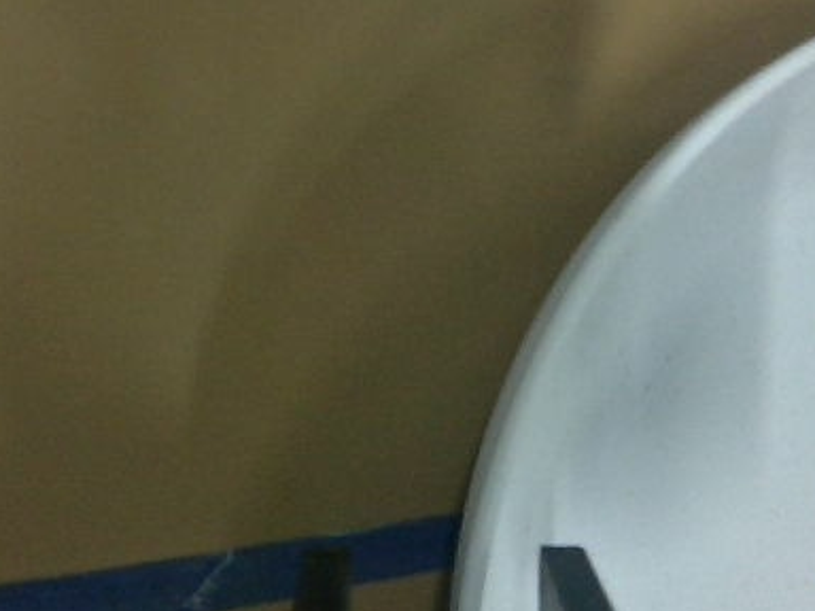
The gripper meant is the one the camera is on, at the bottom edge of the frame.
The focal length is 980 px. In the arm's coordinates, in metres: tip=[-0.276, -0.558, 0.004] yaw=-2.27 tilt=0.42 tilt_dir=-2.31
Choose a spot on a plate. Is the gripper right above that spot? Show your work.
Plate: at (771, 404)
Spot straight below the gripper: (445, 607)
Gap right in the picture ≈ 0.077 m
Gap up in the picture ≈ 0.022 m
Picture right, in the arm's axes = (cos(yaw), sin(yaw)) = (cos(-2.27), sin(-2.27)) = (-0.644, -0.765)
Picture up, in the arm's axes = (-sin(yaw), cos(yaw)) = (0.765, -0.644)
Move = gap right * picture right + gap up * picture up = 0.077 * (-0.644, -0.765) + 0.022 * (0.765, -0.644) = (-0.033, -0.073) m
Goal = tip + move = (-0.276, -0.558) + (-0.033, -0.073) = (-0.309, -0.631) m
Length of the move = sqrt((-0.033)^2 + (-0.073)^2) = 0.080 m
Lined up (within 0.02 m)? 0.080 >= 0.02, so no
